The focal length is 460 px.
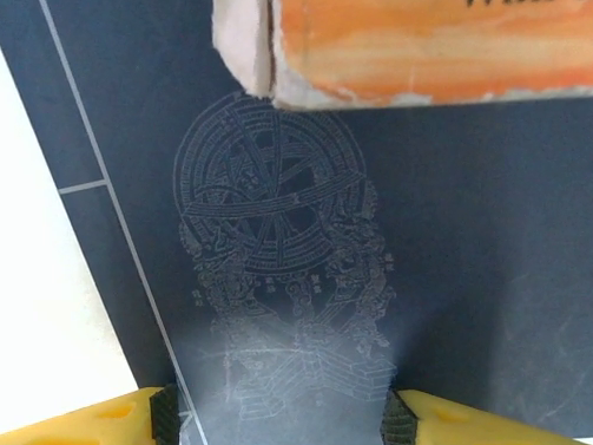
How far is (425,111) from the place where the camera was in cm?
7.3

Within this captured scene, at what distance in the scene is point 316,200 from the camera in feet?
0.255

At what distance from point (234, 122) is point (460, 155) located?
0.036 m

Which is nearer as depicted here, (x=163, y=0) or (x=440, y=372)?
(x=163, y=0)

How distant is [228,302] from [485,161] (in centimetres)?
5.0

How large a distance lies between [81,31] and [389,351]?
0.249 feet

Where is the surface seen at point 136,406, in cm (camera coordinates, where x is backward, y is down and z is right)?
(-7.8, 3.2, -2.8)

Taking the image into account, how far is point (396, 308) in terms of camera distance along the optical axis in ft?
0.282

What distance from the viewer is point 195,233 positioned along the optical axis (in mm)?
80

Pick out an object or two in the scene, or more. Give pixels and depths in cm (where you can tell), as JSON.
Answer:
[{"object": "orange book", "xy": [468, 33]}, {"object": "dark blue book", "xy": [468, 256], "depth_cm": 8.2}]

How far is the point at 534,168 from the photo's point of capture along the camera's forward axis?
77 mm

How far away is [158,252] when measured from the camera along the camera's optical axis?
0.081 m

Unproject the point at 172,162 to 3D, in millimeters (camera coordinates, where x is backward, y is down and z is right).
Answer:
(-75, -10, -20)

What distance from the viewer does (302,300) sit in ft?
0.278

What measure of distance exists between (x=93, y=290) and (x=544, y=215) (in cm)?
8.5

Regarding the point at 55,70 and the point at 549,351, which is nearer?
the point at 55,70

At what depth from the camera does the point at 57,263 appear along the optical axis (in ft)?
0.291
